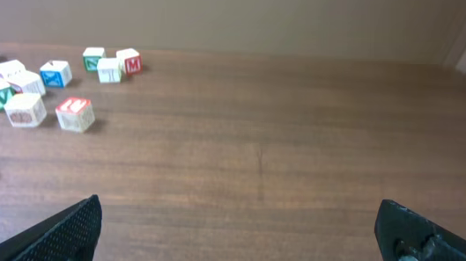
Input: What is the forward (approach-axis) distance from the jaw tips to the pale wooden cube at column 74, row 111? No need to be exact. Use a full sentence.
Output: The axial distance from the jaws to the pale wooden cube at column 74, row 111 is 238mm.
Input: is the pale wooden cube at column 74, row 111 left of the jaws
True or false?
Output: True.
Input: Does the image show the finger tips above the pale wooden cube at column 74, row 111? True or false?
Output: False.
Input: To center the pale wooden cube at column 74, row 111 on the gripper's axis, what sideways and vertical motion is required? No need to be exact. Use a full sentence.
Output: The alignment correction needed for the pale wooden cube at column 74, row 111 in the end effector's frame is 200mm left and 74mm down.
